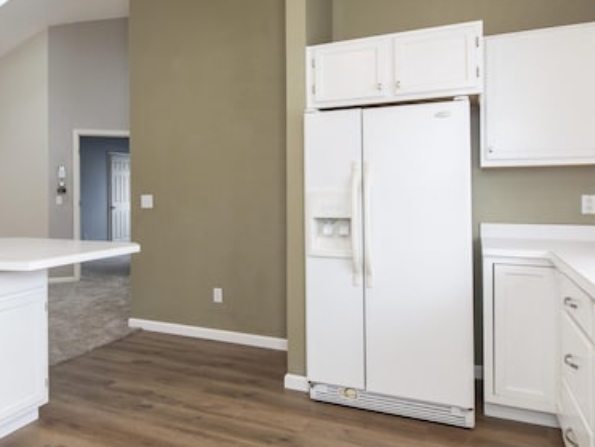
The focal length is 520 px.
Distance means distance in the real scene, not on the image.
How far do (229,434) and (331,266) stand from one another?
1.04 m

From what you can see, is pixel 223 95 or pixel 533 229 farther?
pixel 223 95

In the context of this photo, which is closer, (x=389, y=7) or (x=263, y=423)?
(x=263, y=423)

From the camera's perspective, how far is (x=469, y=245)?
274cm

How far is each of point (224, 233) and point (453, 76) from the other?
7.14 feet

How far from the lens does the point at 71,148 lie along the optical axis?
627 centimetres

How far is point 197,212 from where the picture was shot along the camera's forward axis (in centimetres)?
426

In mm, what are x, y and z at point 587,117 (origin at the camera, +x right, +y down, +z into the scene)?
(1475, -552, 2837)

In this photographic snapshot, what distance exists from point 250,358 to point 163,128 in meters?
2.03

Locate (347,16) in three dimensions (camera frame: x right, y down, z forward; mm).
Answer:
(339, -1438, 3580)

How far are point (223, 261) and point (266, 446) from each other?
6.26ft

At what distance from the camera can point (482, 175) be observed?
131 inches

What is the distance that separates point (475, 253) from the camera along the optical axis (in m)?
3.40

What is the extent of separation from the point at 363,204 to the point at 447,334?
0.78 meters

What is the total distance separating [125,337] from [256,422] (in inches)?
73.2

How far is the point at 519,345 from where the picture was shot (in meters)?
2.78

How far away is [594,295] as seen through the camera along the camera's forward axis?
1.82 m

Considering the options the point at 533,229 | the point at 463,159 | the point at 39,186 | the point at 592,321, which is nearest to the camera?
the point at 592,321

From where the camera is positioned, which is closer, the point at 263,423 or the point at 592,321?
the point at 592,321

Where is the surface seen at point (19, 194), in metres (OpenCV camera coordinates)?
(-3.55, -0.36, 6.20)

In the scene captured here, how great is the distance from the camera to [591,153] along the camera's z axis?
9.36 feet

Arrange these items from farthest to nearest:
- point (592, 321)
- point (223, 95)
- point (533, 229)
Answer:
1. point (223, 95)
2. point (533, 229)
3. point (592, 321)

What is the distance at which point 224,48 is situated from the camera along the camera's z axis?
408cm
